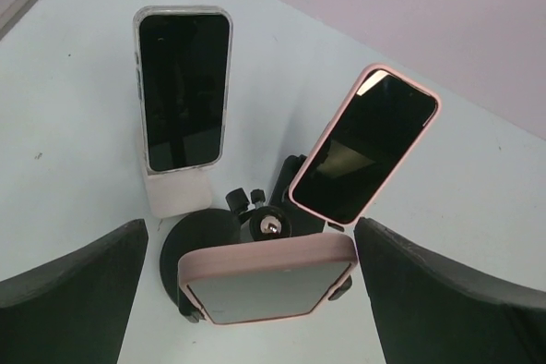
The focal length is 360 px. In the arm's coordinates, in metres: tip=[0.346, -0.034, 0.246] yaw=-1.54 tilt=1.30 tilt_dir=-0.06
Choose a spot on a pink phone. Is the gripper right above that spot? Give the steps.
Pink phone: at (276, 278)
Going straight down, the gripper lands at: (180, 286)
Error right in the image ≈ 0.013 m
Error up in the image ≈ -0.021 m, ignoring height (the point only appears above the landing spot because of the viewpoint)
Image right, in the arm's axes = (cos(yaw), sin(yaw)) = (cos(-1.54), sin(-1.54)) = (0.031, -1.000)
Image up, in the arm's axes = (-sin(yaw), cos(yaw)) = (1.000, 0.031)
Move = error right · image right + error up · image up = 0.013 · (0.031, -1.000) + (-0.021) · (1.000, 0.031) = (-0.021, -0.014) m
Target = tip + move = (0.346, -0.034) + (-0.021, -0.014) = (0.325, -0.048) m
Length of the move = √((-0.021)² + (-0.014)²) = 0.025 m
Lined up (within 0.02 m)? 0.025 ≥ 0.02, so no
